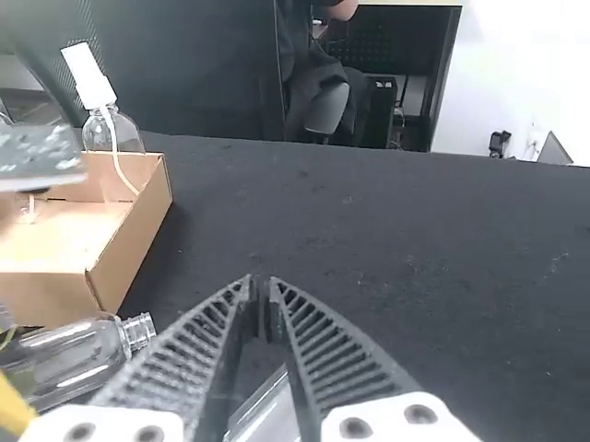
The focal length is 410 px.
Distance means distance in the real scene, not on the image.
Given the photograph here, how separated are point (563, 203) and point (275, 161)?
0.851 ft

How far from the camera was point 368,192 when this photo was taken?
1.220 ft

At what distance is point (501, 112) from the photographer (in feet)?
4.683

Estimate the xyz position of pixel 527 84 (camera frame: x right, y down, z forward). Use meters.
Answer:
(0.732, -0.445, 1.353)

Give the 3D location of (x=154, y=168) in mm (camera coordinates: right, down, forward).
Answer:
(-119, -43, 336)

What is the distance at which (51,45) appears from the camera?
621mm

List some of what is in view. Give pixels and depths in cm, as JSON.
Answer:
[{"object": "cardboard box", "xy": [134, 231], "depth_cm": 30.0}]

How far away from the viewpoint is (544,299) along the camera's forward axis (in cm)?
27.5

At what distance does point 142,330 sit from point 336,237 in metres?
0.155

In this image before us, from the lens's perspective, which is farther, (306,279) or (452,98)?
(452,98)

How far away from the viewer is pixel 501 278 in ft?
0.953

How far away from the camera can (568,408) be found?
218mm

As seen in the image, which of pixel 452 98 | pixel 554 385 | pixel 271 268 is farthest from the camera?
pixel 452 98

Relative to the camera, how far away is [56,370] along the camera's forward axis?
229mm

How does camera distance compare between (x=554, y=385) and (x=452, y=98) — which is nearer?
(x=554, y=385)

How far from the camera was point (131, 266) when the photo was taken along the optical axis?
29.6 centimetres

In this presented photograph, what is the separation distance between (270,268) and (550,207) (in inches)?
9.43

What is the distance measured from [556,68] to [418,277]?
1333 millimetres
